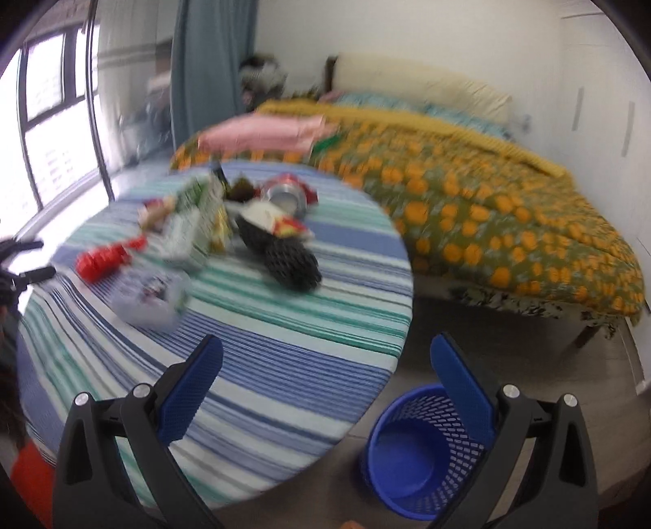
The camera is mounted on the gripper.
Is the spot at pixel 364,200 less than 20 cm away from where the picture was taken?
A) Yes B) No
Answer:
B
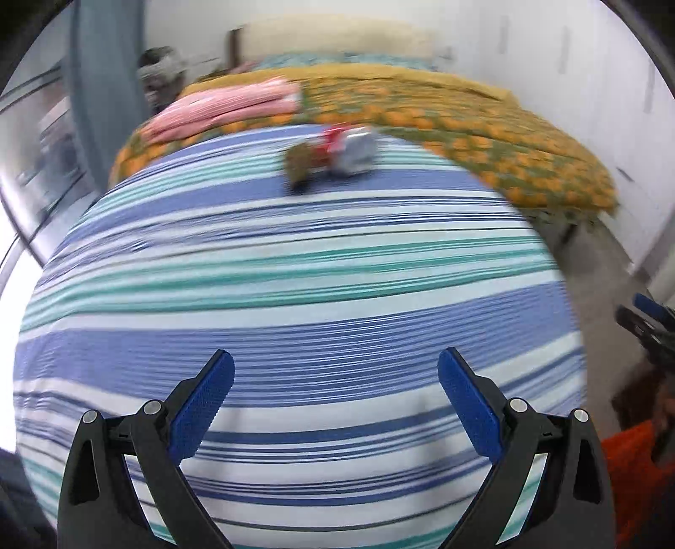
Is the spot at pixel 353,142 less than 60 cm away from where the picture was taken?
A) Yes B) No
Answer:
A
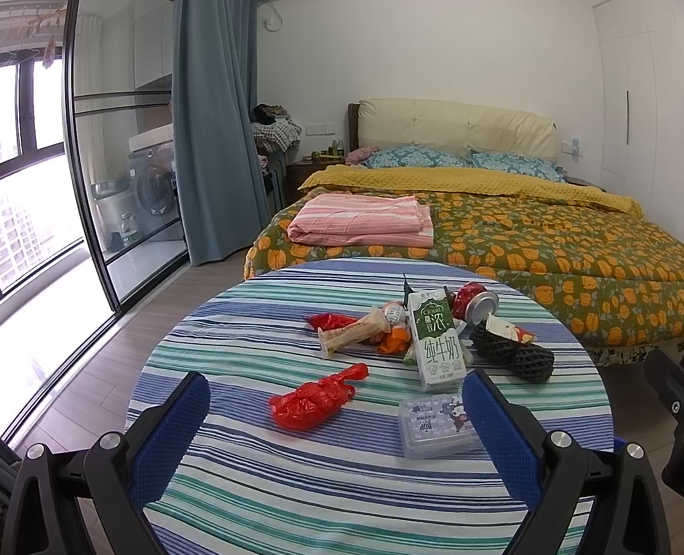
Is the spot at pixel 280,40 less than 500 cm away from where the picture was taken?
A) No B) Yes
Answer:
B
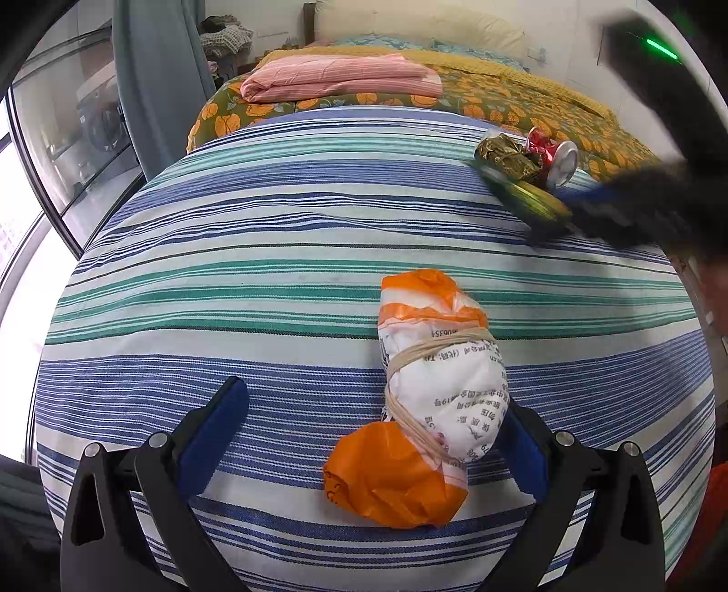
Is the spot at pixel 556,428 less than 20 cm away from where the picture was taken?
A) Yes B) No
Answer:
A
